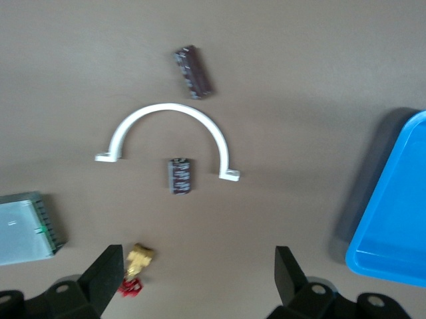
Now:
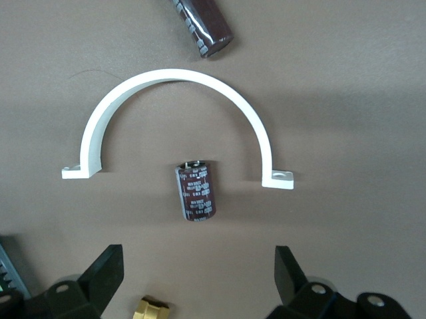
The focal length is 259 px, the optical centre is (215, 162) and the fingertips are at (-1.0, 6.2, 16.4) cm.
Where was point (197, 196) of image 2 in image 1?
[180, 180]
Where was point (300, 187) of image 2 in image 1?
[242, 180]
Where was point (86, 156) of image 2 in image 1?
[114, 148]
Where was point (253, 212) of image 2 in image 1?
[213, 192]
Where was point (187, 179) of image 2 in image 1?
[175, 169]
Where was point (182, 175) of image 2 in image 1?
[172, 166]
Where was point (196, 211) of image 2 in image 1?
[178, 188]
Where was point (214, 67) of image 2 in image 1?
[199, 104]
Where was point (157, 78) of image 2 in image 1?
[164, 109]
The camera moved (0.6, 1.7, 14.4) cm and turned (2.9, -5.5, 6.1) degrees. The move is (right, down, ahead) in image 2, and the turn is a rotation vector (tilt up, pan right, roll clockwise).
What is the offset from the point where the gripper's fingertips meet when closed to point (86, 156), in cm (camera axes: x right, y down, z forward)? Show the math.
In image 1: (114, 148)
Lens distortion: small
With the camera's turn undone = (114, 148) rotated by (-2.9, 5.5, -6.1) degrees = (142, 171)
Disparity in x = 142 - 86 = 56 px
Pixels from centre = 142 - 215 = -73 px
Depth = (focal length × move right - pixels from centre × move ahead) / disparity = (259 × 0.6 - (-73) × 14.4) / 56 = (155.4 - (-1051.2)) / 56 = 1206.6 / 56 = 21.5 cm
Right of the camera = (x - centre x) × depth / focal length = (86 - 215) × 21.5 / 259 = -10.7 cm
Down from the camera = (y - centre y) × depth / focal length = (156 - 162) × 21.5 / 259 = -0.5 cm
Offset = (right, down, depth) - fingertips = (-10.7, -0.5, 21.5) - (-1.0, 6.2, 16.4) = (-9.7, -6.7, 5.1) cm
Would the fingertips close on that exact spot? no
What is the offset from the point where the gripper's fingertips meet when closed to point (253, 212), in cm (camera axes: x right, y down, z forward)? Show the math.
In image 1: (213, 192)
Lens distortion: small, but the shift is too small to rely on once the turn is undone
Estimated depth ≈ 24.4 cm
Right of the camera = (x - centre x) × depth / focal length = (253 - 215) × 24.4 / 259 = 3.6 cm
Down from the camera = (y - centre y) × depth / focal length = (212 - 162) × 24.4 / 259 = 4.7 cm
Offset = (right, down, depth) - fingertips = (3.6, 4.7, 24.4) - (-1.0, 6.2, 16.4) = (4.6, -1.5, 8.0) cm
Would the fingertips close on that exact spot? no
